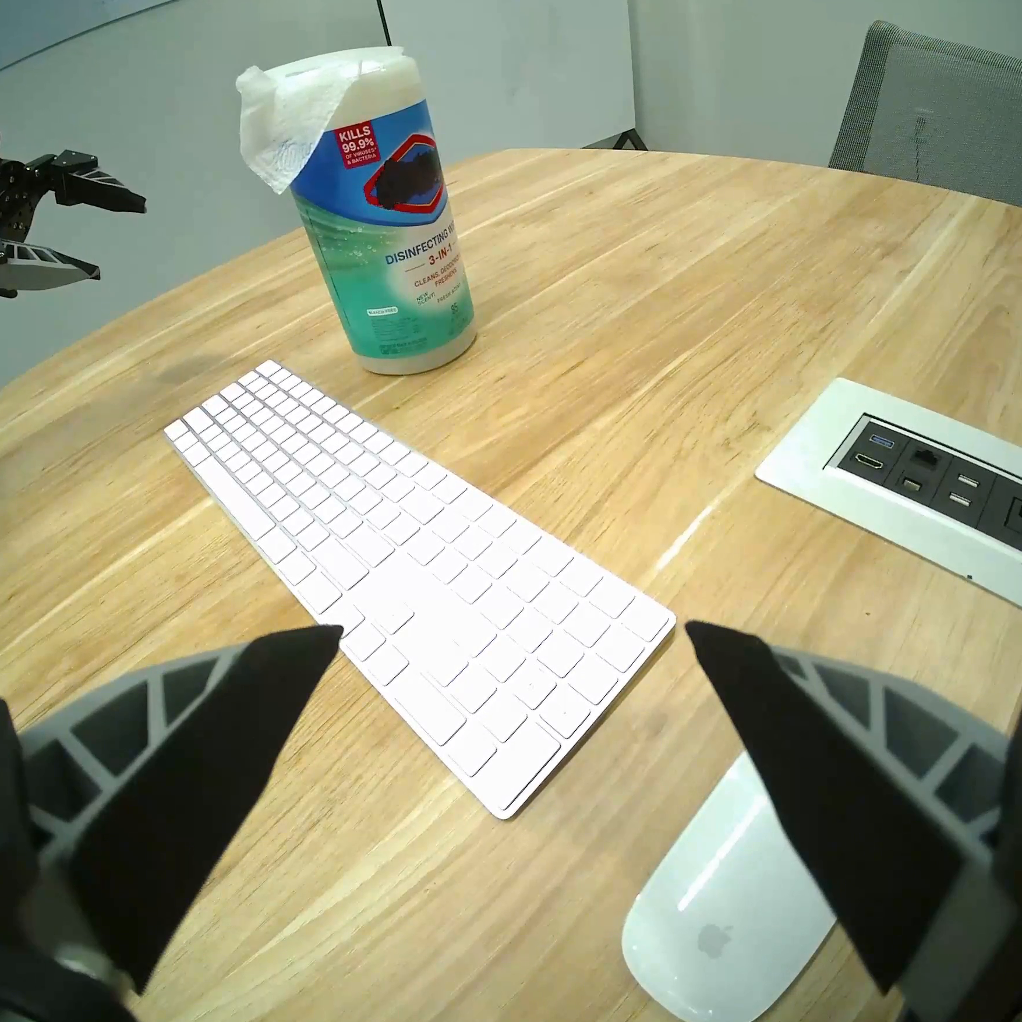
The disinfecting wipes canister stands 0.218 m high.
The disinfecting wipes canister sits 0.327 m from the camera.
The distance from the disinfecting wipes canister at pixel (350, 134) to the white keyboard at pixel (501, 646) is 0.312 m.
